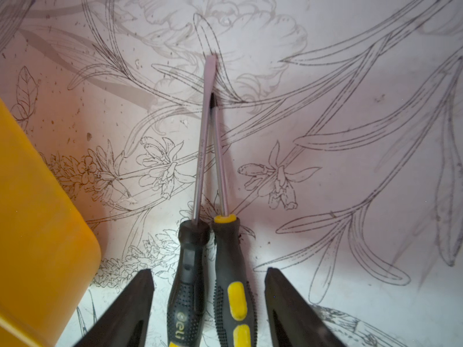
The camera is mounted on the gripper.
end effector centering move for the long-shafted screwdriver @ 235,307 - Right: 0.015 m and down: 0.029 m
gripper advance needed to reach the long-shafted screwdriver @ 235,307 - 0.006 m
